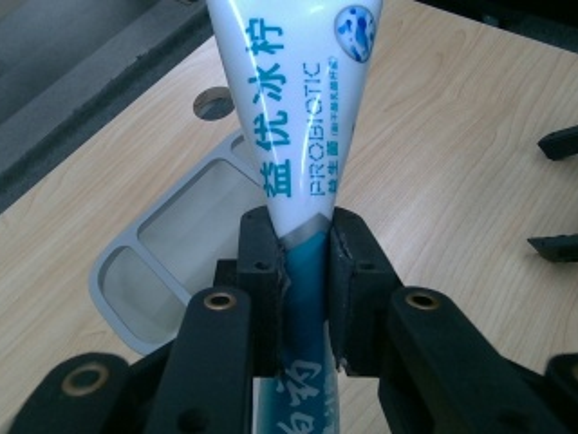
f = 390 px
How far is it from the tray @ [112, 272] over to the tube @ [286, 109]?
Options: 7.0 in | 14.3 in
7.0 in
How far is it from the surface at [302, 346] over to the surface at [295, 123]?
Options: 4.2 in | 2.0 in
2.0 in
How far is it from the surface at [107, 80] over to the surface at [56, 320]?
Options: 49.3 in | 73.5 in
49.3 in
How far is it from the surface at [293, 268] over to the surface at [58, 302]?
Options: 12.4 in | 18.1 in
12.4 in
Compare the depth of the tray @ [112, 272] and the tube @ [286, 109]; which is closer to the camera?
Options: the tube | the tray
the tube
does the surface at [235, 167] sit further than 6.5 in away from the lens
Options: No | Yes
Yes
